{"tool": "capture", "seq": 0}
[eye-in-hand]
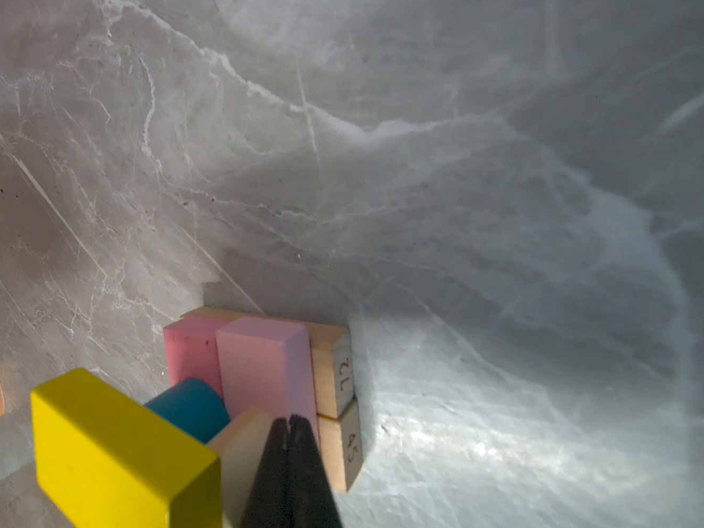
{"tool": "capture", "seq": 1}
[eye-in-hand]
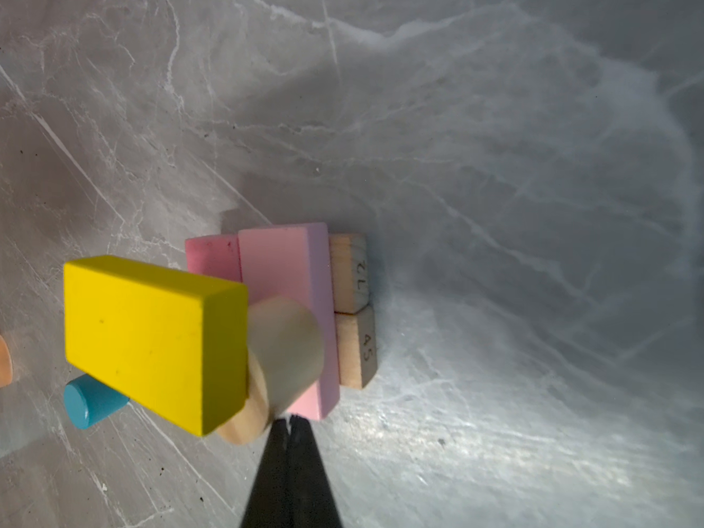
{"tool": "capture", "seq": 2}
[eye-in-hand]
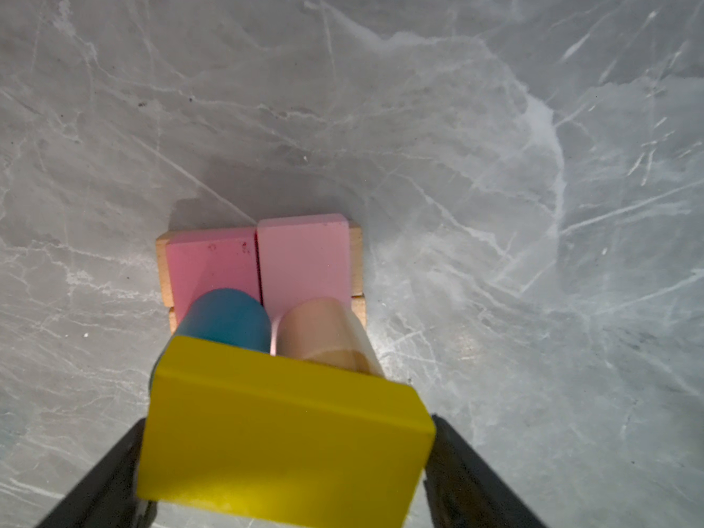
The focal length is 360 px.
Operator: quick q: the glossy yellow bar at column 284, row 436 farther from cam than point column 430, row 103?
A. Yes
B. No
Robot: B.
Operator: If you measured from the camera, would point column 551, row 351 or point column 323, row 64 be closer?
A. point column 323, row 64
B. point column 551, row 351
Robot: A.
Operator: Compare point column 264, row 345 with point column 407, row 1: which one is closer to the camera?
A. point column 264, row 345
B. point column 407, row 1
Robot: A.
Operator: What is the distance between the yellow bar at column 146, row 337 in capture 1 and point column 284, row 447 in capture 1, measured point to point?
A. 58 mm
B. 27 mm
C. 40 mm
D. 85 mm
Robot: C.
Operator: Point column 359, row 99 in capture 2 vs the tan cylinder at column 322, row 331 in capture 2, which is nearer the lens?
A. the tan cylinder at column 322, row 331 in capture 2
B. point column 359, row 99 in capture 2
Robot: A.
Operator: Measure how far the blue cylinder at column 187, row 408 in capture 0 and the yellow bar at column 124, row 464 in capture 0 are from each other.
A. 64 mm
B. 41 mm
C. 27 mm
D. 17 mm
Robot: B.
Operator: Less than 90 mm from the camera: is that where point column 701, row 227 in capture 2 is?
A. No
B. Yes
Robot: A.
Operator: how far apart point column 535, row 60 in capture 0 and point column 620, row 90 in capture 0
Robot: 18 mm.
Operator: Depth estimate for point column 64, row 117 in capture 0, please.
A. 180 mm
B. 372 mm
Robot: A.
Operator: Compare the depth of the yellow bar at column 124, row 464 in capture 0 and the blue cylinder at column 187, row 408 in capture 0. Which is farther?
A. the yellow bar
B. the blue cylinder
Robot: B.
